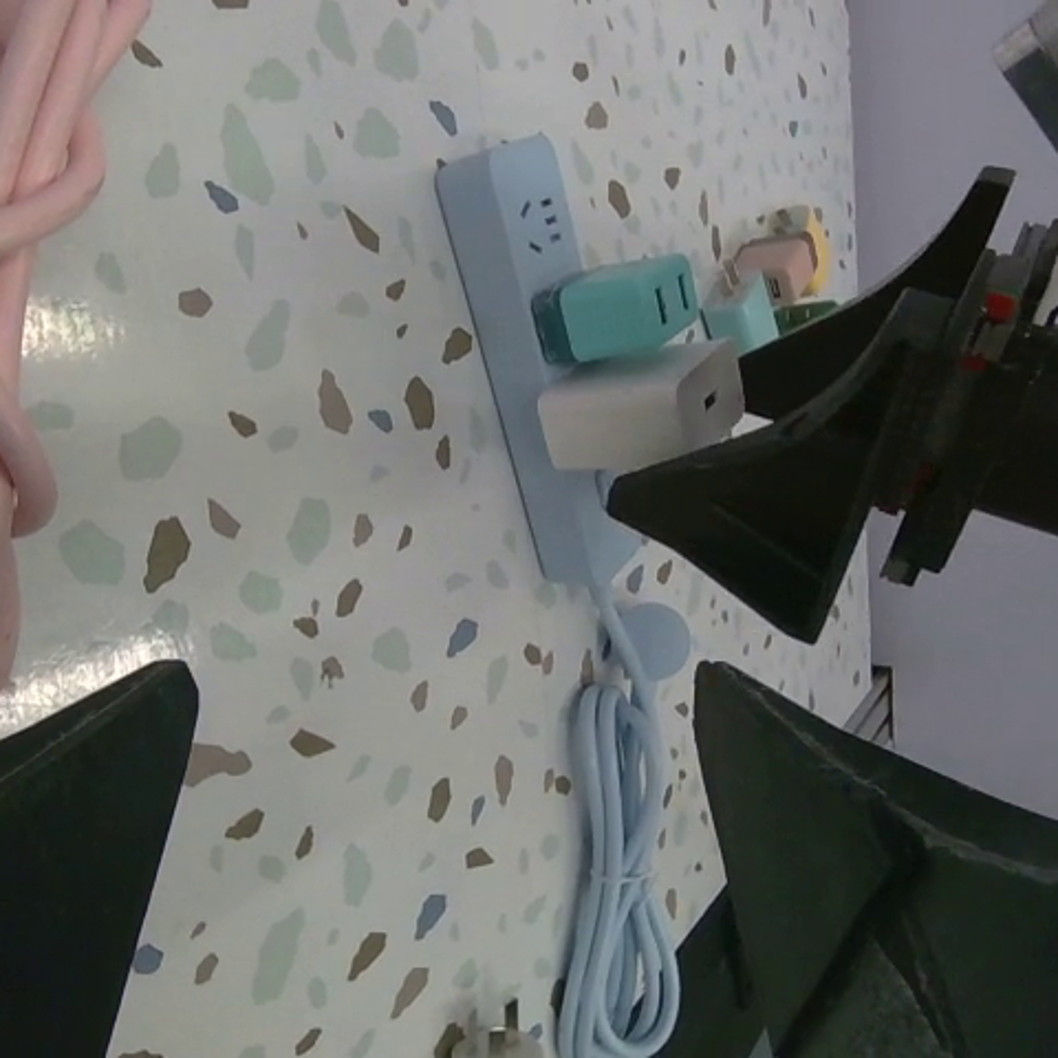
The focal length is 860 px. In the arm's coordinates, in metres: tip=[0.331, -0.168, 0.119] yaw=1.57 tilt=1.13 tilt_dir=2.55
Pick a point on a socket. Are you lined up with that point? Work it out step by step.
Socket: pixel (505, 210)
Going straight down, the gripper lands at: (121, 630)
Offset right in the image: about 0.126 m
Offset up in the image: about 0.139 m
Image right, in the arm's axes = (cos(yaw), sin(yaw)) = (cos(1.57), sin(1.57)) = (0.001, 1.000)
Image up, in the arm's axes = (-sin(yaw), cos(yaw)) = (-1.000, 0.001)
Move = offset right * image right + offset up * image up = 0.126 * (0.001, 1.000) + 0.139 * (-1.000, 0.001) = (-0.139, 0.126) m
New position = tip + move = (0.331, -0.168) + (-0.139, 0.126) = (0.192, -0.042) m
Length of the move = sqrt((-0.139)^2 + 0.126^2) = 0.188 m
Lined up (within 0.02 m)? 0.188 >= 0.02, so no
